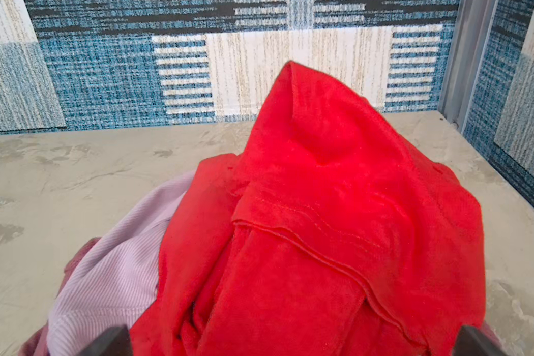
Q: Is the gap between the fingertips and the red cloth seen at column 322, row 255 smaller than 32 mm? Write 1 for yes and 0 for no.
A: 0
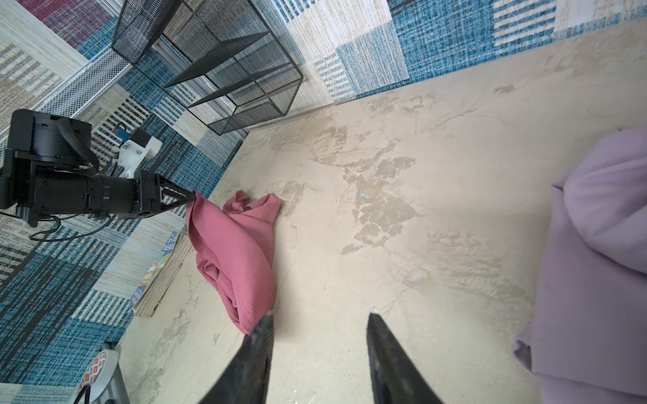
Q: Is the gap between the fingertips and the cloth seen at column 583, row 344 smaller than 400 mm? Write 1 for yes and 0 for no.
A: 1
